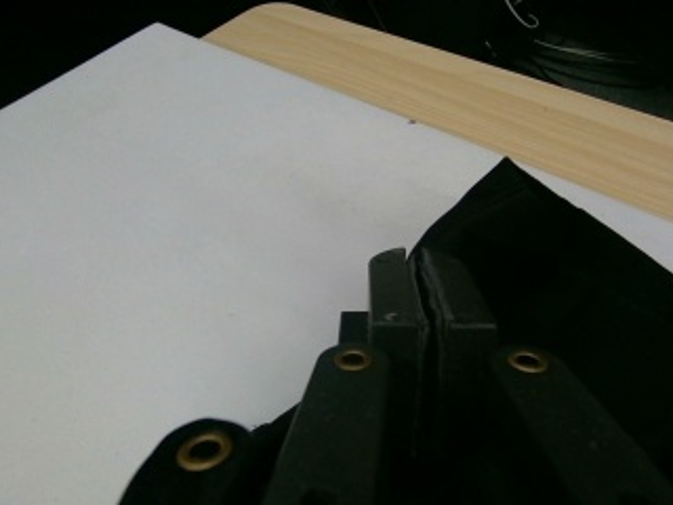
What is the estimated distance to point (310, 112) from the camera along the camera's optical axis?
0.780 feet

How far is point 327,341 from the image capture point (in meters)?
0.16

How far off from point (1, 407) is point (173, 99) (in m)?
0.17

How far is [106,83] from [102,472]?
0.22 m

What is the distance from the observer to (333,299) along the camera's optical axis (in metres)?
0.17

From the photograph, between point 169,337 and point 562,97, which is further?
point 562,97

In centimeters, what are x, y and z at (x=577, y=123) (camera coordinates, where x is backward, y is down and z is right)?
(-24.4, -7.2, 13.4)

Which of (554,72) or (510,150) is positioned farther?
(554,72)

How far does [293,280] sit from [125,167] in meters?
0.11

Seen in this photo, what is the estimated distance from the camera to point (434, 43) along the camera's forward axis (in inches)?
46.05

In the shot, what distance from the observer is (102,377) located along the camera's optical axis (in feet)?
0.53

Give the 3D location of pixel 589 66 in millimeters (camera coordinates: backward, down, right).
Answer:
(-1337, -568, 774)

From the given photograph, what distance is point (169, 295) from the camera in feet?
0.58

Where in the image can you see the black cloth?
[598,285]

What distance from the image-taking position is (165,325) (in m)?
0.17

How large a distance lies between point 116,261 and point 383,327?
0.494ft

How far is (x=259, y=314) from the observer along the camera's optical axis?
169mm

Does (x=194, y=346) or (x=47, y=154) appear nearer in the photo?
(x=194, y=346)
